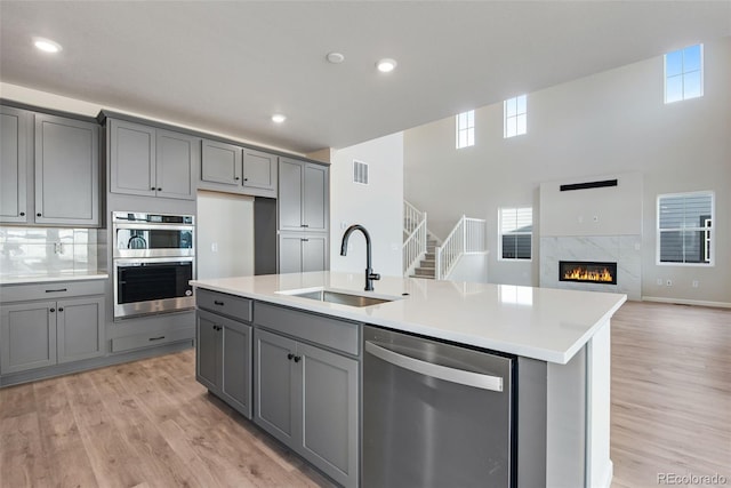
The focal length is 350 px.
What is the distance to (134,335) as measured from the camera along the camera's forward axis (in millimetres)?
3424

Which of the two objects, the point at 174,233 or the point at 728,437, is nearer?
the point at 728,437

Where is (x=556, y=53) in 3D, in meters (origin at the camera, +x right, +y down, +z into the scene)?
(1.43, -1.43, 2.62)

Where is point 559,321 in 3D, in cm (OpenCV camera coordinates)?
(69, 27, 123)

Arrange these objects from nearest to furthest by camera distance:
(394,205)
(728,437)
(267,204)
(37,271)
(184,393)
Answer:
(728,437)
(184,393)
(37,271)
(267,204)
(394,205)

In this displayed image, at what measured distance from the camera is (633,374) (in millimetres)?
3098

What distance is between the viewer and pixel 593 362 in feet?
4.11

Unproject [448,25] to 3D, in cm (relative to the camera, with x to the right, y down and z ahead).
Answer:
(55, -144, 230)

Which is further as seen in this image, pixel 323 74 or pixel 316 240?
pixel 316 240

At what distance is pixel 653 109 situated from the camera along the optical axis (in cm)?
695

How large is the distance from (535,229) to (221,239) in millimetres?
7150

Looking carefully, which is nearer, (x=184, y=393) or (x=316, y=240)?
(x=184, y=393)

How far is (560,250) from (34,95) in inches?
353

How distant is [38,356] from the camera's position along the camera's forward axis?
294 cm

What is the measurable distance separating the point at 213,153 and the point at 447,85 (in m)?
2.66

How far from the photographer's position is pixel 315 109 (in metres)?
3.74

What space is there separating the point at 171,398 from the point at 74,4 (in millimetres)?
2659

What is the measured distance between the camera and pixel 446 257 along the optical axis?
776 cm

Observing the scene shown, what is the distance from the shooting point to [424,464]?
4.06 feet

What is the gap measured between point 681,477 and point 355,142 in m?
4.58

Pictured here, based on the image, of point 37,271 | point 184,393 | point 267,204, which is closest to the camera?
point 184,393

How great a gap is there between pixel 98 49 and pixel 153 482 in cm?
287

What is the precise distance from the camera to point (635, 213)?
7035 millimetres
